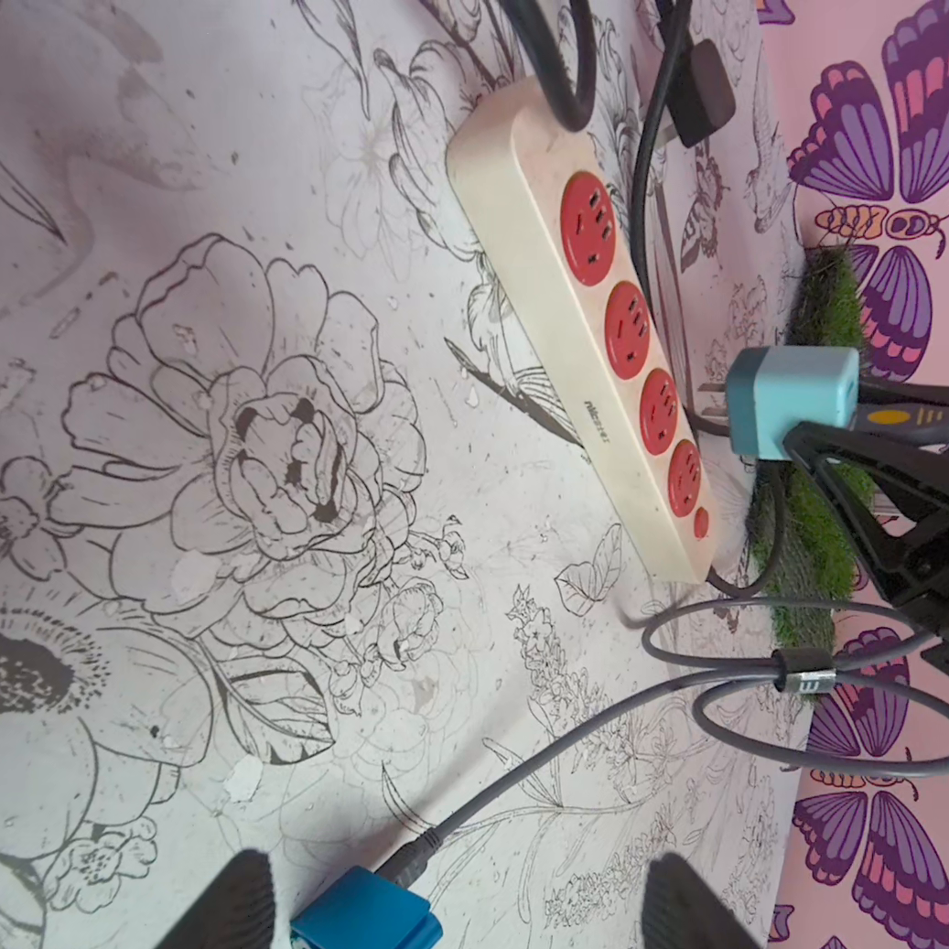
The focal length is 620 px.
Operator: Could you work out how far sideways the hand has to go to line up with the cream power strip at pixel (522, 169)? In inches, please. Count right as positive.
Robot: 0.7
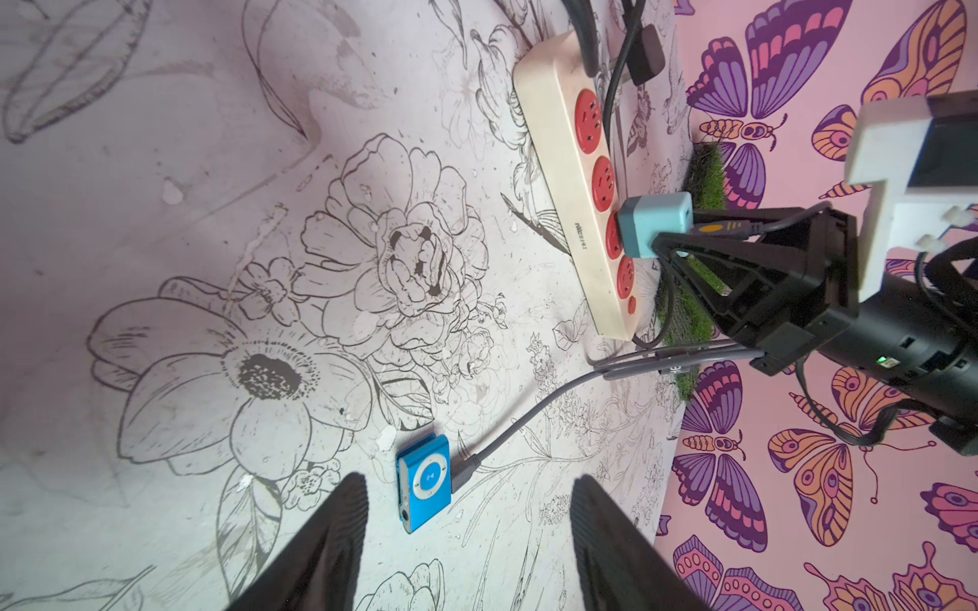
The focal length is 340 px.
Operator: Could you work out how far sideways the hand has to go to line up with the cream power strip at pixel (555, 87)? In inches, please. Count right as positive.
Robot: 1.9
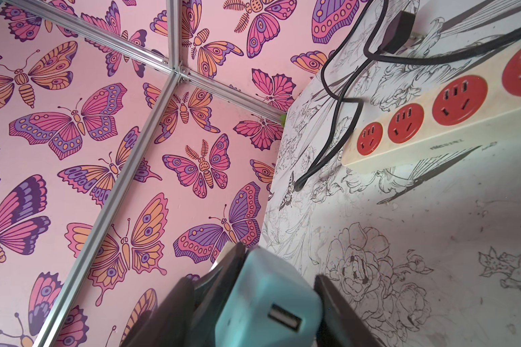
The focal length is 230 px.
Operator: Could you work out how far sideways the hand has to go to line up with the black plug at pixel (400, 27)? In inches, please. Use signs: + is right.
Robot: 6.6
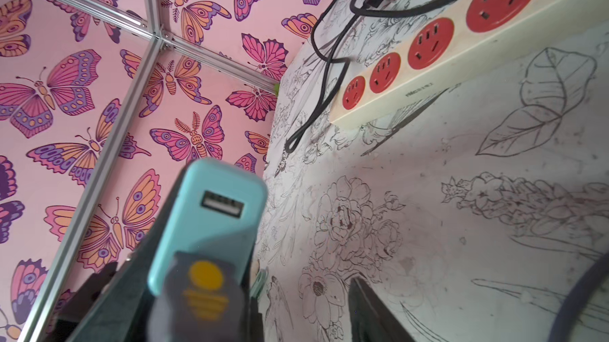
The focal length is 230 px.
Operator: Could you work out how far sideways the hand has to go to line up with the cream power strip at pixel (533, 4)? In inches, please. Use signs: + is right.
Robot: 5.3
